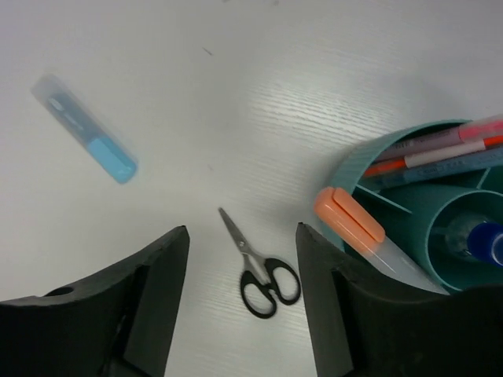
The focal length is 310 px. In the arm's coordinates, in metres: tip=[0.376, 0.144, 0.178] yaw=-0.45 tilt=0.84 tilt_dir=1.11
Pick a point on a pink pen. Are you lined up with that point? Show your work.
Pink pen: at (477, 129)
Where the gripper would land if lowered vertically: (247, 206)
Offset right in the picture ≈ 0.149 m
Offset up in the picture ≈ 0.054 m
Picture right, in the arm's axes = (cos(yaw), sin(yaw)) = (cos(-0.45), sin(-0.45)) = (0.900, -0.435)
Picture up, in the arm's axes = (-sin(yaw), cos(yaw)) = (0.435, 0.900)
Move = offset right × picture right + offset up × picture up = 0.149 × (0.900, -0.435) + 0.054 × (0.435, 0.900) = (0.158, -0.016) m
Goal = tip + move = (0.376, 0.144) + (0.158, -0.016) = (0.534, 0.128) m
Length of the move = √(0.158² + (-0.016)²) = 0.159 m
Lined up (within 0.02 m)? 0.159 ≥ 0.02, so no
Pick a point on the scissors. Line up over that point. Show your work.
Scissors: at (250, 276)
Where the gripper would land if lowered vertically: (247, 206)
Offset right in the picture ≈ 0.001 m
Offset up in the picture ≈ -0.069 m
Picture right, in the arm's axes = (cos(yaw), sin(yaw)) = (cos(-0.45), sin(-0.45)) = (0.900, -0.435)
Picture up, in the arm's axes = (-sin(yaw), cos(yaw)) = (0.435, 0.900)
Move = offset right × picture right + offset up × picture up = 0.001 × (0.900, -0.435) + (-0.069) × (0.435, 0.900) = (-0.029, -0.063) m
Goal = tip + move = (0.376, 0.144) + (-0.029, -0.063) = (0.347, 0.081) m
Length of the move = √((-0.029)² + (-0.063)²) = 0.069 m
Lined up before the move (within 0.02 m)? 0.069 ≥ 0.02, so no
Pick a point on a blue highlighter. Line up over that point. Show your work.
Blue highlighter: at (105, 151)
Where the gripper would land if lowered vertically: (247, 206)
Offset right in the picture ≈ -0.128 m
Offset up in the picture ≈ 0.054 m
Picture right, in the arm's axes = (cos(yaw), sin(yaw)) = (cos(-0.45), sin(-0.45)) = (0.900, -0.435)
Picture up, in the arm's axes = (-sin(yaw), cos(yaw)) = (0.435, 0.900)
Move = offset right × picture right + offset up × picture up = -0.128 × (0.900, -0.435) + 0.054 × (0.435, 0.900) = (-0.092, 0.104) m
Goal = tip + move = (0.376, 0.144) + (-0.092, 0.104) = (0.284, 0.248) m
Length of the move = √((-0.092)² + 0.104²) = 0.139 m
Lined up before the move (within 0.02 m)? 0.139 ≥ 0.02, so no
